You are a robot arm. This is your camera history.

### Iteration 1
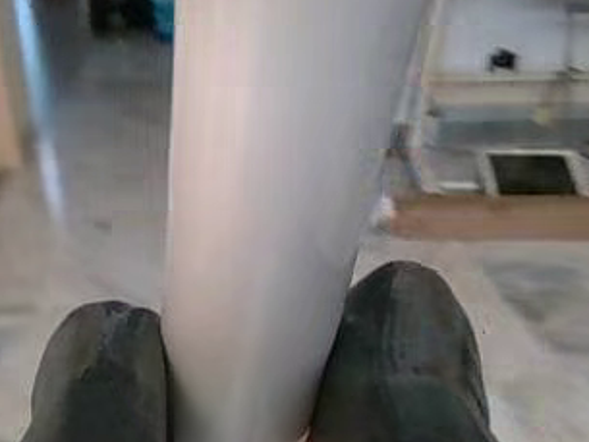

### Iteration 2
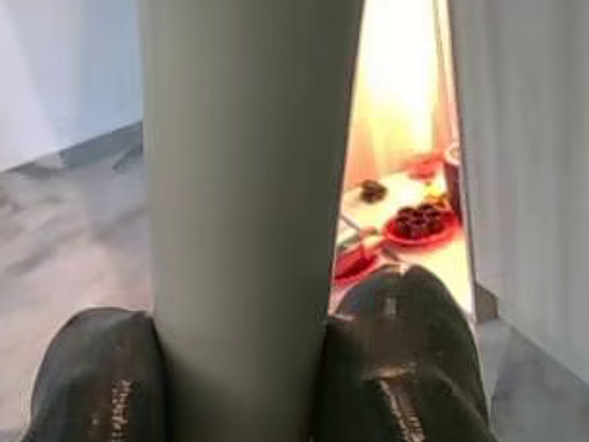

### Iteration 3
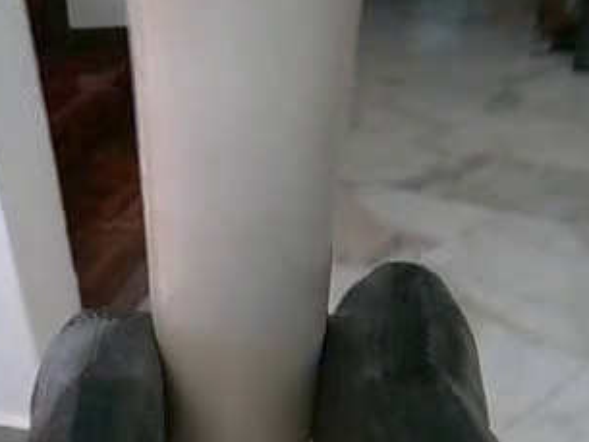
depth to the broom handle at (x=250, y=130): 2.8 inches.
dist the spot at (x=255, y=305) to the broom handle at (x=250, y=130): 0.8 inches.
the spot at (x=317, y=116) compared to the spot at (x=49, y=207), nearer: The spot at (x=317, y=116).
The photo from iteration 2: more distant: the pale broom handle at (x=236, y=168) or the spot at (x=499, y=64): The spot at (x=499, y=64).
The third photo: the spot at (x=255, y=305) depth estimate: 3.2 inches.
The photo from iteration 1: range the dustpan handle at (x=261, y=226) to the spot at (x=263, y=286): 0.3 inches.
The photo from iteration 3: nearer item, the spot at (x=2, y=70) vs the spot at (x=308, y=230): The spot at (x=308, y=230).
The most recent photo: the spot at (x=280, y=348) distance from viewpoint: 3.4 inches.
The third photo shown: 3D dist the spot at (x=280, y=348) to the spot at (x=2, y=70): 35.4 inches.
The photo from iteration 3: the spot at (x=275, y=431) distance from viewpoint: 3.6 inches.
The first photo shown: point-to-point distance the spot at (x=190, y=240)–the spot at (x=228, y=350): 0.5 inches.
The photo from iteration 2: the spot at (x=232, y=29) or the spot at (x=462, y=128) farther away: The spot at (x=462, y=128).
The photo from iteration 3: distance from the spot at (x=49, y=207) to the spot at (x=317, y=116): 39.3 inches.
